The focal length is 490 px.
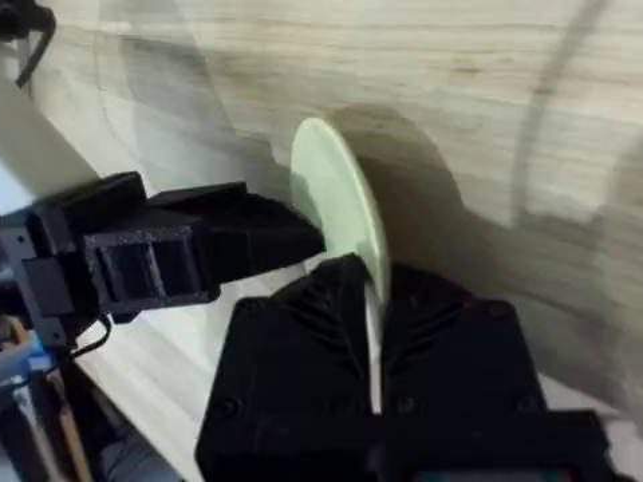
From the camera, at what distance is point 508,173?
179 millimetres

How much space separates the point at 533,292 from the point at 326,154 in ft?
0.339

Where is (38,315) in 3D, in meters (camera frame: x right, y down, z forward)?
(-0.122, 0.032, 0.225)

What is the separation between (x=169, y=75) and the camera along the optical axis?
32.9cm

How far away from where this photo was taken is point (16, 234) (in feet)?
0.703

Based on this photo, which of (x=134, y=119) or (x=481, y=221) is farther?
(x=134, y=119)

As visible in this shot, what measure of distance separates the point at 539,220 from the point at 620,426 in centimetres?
8.6

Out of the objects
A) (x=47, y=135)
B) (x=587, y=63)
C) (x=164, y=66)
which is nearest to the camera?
(x=587, y=63)

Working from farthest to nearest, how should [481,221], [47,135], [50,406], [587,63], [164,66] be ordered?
[50,406], [164,66], [47,135], [481,221], [587,63]

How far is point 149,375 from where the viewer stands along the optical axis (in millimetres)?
573

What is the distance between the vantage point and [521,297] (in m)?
0.192

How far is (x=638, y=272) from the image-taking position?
0.512 feet

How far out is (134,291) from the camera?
0.742ft

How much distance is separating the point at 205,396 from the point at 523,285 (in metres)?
0.365

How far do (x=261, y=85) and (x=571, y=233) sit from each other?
17.5 centimetres

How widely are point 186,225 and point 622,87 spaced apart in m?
0.171

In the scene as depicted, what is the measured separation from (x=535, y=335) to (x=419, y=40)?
127 millimetres

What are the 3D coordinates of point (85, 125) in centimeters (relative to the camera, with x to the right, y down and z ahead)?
(-20.9, -10.4, 45.8)

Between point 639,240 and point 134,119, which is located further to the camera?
point 134,119

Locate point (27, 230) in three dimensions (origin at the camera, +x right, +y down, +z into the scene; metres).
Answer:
(-0.119, -0.004, 0.213)

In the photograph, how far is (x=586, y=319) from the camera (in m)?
0.175

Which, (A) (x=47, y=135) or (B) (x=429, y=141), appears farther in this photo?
(A) (x=47, y=135)

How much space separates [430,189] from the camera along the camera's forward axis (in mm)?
208
